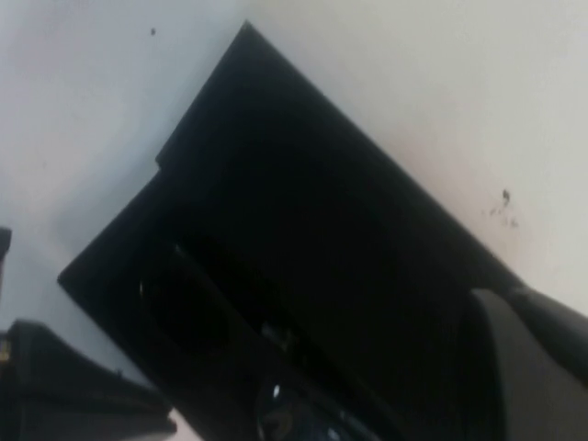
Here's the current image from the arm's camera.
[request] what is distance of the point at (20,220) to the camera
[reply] Around 12.2 inches
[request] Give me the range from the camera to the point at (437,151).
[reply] Around 11.1 inches
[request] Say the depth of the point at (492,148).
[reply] Around 10.8 inches
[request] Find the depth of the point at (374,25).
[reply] Around 11.8 inches
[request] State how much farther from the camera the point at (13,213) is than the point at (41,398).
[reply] Around 3.9 inches
